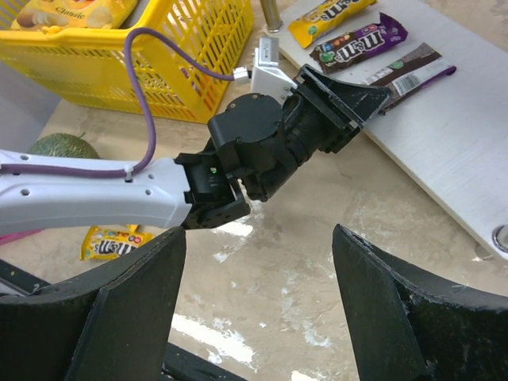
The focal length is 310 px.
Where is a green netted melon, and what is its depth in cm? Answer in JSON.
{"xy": [55, 144], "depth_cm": 51.0}
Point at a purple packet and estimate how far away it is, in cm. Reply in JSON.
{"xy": [352, 48], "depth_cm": 44.7}
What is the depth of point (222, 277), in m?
0.465
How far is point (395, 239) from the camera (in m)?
0.414
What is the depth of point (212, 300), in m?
0.457
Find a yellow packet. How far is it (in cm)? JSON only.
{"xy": [329, 15], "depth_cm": 47.7}
